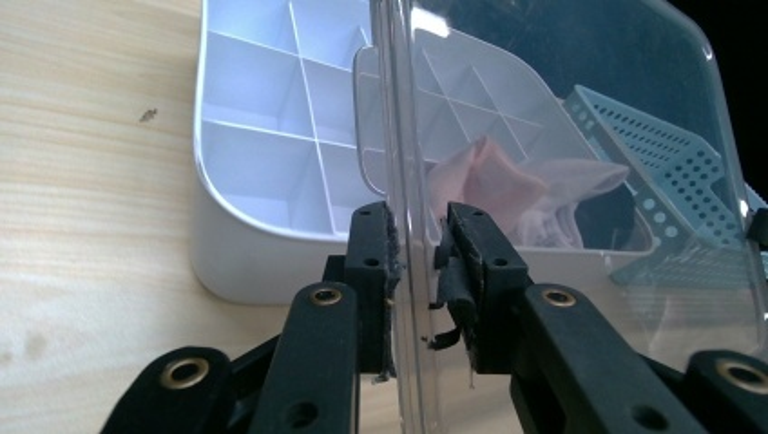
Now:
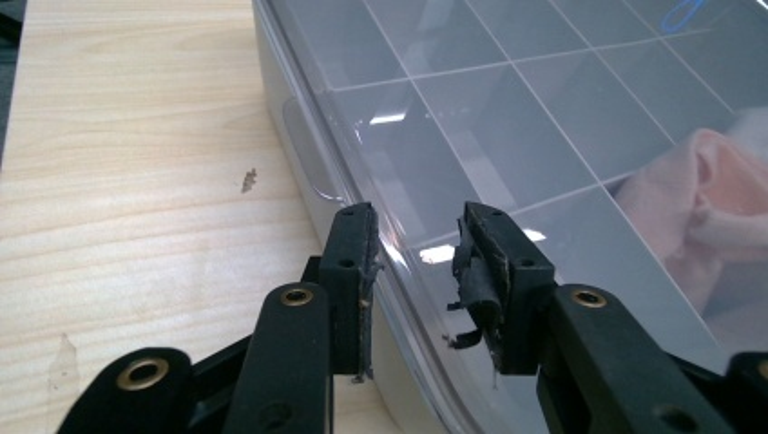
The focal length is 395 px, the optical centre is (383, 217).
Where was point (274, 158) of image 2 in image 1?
[177, 107]
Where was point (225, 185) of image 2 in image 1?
[126, 112]
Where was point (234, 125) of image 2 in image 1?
[149, 77]
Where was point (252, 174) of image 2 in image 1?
[153, 112]
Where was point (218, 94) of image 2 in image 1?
[142, 54]
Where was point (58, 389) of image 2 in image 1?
out of view
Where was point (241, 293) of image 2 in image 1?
[114, 187]
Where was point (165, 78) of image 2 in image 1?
[98, 29]
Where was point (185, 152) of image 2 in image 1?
[98, 81]
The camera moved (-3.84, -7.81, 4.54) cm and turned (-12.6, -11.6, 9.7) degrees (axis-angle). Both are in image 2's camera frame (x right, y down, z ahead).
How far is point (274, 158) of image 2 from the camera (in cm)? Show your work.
Match in image 1: (177, 107)
Lens distortion: small
Corrected for the turn = (177, 107) rotated by (12.6, 11.6, -9.7) degrees = (237, 51)
Parallax in y = 51 - 158 = -107 px
Pixels from centre = 51 - 217 = -166 px
Depth = (focal length × move down - pixels from centre × move ahead) / parallax = (395 × (-7.81) - (-166) × 4.54) / (-107) = (-3084.95 - (-753.64)) / (-107) = -2331.31 / (-107) = 21.8 cm
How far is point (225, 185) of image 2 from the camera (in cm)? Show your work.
Match in image 1: (126, 112)
Lens distortion: small
Corrected for the turn = (126, 112) rotated by (12.6, 11.6, -9.7) degrees = (195, 68)
Parallax in y = 68 - 185 = -117 px
Pixels from centre = 68 - 217 = -149 px
Depth = (focal length × move down - pixels from centre × move ahead) / parallax = (395 × (-7.81) - (-149) × 4.54) / (-117) = (-3084.95 - (-676.46)) / (-117) = -2408.49 / (-117) = 20.6 cm
